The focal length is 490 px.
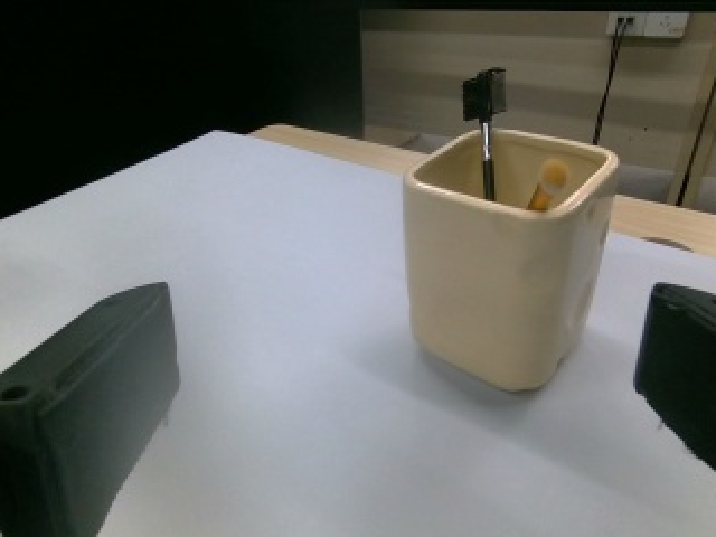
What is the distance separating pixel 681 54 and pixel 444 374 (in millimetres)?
1283

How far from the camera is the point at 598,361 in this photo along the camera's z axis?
26.8 cm

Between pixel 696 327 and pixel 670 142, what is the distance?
57.50 inches

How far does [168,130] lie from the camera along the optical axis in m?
1.024

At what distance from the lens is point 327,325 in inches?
12.40

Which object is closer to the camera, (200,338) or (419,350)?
(419,350)

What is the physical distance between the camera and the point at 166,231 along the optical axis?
43.9 centimetres

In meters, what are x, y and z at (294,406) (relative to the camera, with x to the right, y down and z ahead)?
(-0.035, 0.075, 0.264)

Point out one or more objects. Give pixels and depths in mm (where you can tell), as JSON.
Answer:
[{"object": "orange-tipped stick", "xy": [547, 177]}, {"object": "cream square cup", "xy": [506, 267], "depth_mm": 206}]

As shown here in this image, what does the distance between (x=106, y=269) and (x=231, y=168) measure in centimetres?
19.4

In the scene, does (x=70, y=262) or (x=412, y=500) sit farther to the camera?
(x=70, y=262)

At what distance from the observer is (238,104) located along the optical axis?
1.134m

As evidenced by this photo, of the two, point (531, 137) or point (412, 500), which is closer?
point (412, 500)

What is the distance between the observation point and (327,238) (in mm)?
402

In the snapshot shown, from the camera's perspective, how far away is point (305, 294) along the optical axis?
344 mm

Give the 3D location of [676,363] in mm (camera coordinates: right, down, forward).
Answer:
(53, 16, 80)

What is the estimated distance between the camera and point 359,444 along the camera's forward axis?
0.241 meters

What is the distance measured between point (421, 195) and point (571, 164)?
8.5cm
